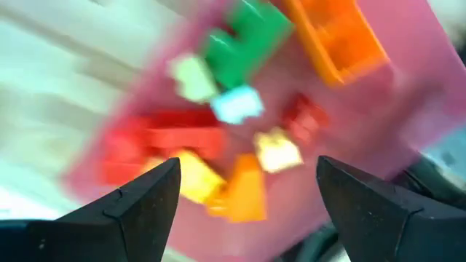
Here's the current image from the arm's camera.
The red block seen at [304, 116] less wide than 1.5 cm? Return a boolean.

false

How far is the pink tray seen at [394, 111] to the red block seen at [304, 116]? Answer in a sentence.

The actual distance between the pink tray seen at [394, 111] and the red block seen at [304, 116] is close to 10.6 cm.

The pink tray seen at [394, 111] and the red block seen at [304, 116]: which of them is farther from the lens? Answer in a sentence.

Of the pink tray seen at [394, 111] and the red block seen at [304, 116], the one farther from the camera is the pink tray.

